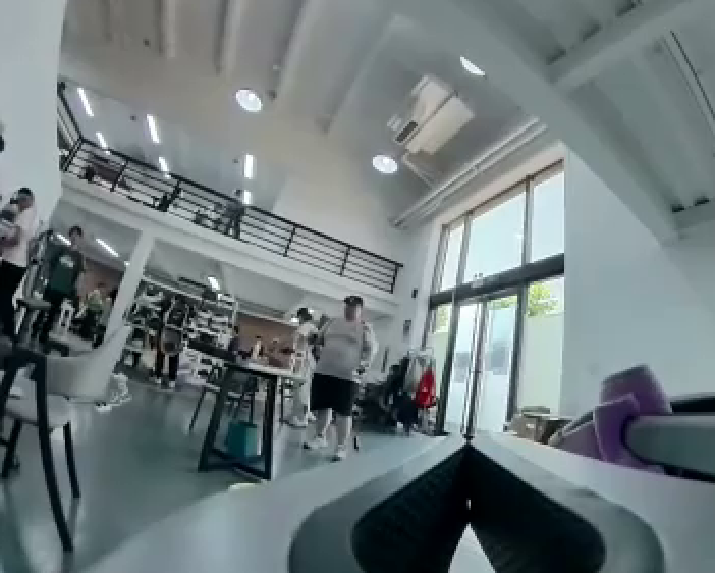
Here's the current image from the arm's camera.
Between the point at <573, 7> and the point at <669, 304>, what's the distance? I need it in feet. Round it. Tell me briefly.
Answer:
Close to 8 ft.
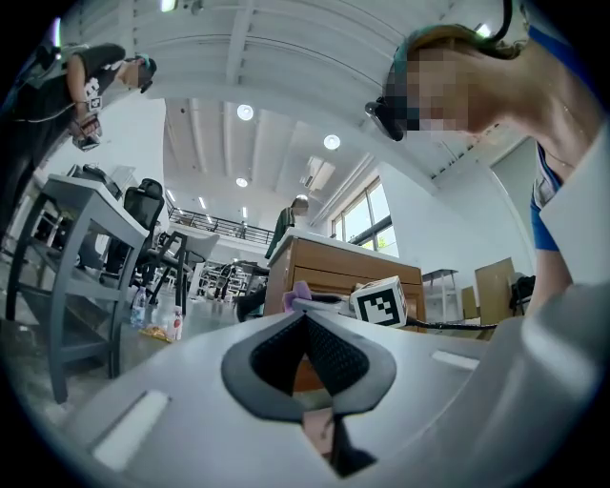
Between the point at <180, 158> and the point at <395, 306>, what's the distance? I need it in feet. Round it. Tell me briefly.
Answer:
Close to 31 ft.
